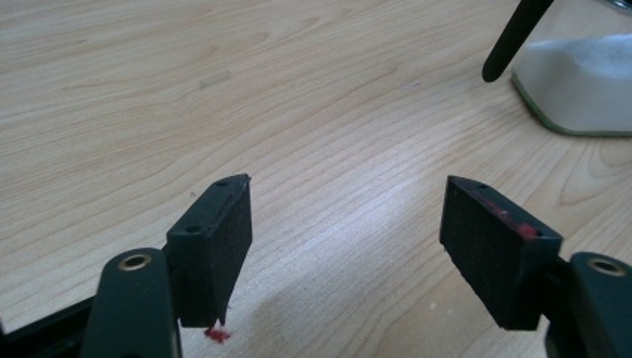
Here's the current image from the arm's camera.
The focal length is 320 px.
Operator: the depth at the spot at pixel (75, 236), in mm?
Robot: 132
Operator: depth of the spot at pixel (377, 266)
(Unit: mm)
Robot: 129
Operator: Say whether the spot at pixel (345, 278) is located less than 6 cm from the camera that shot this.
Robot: no
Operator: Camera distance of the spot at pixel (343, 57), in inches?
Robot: 9.1
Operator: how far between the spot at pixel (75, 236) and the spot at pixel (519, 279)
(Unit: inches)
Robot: 6.2
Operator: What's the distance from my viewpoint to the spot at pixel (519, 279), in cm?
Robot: 6.7
